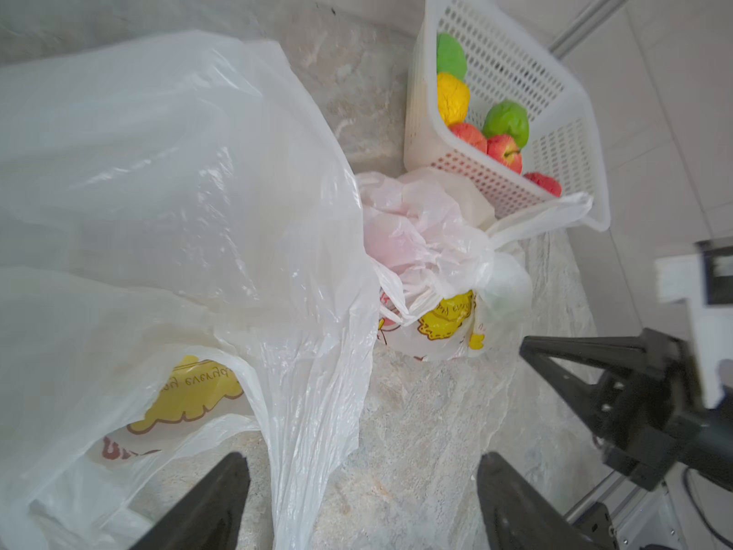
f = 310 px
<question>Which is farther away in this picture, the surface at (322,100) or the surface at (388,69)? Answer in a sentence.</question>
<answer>It would be the surface at (388,69).</answer>
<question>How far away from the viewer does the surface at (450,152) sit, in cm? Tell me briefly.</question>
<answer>Looks like 35.3 centimetres.</answer>
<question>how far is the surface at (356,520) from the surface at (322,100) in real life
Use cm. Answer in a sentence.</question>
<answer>My estimate is 43.3 centimetres.</answer>
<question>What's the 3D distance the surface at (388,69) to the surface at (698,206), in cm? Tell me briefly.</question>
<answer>Looks like 53.8 centimetres.</answer>
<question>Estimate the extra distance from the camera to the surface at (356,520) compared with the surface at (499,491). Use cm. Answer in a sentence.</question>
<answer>I'd say 20.5 centimetres.</answer>
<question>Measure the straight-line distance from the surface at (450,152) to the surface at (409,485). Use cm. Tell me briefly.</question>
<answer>roughly 34.3 centimetres</answer>
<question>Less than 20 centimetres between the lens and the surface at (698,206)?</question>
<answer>no</answer>
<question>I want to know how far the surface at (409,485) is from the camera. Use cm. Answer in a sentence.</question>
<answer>I'd say 31.7 centimetres.</answer>
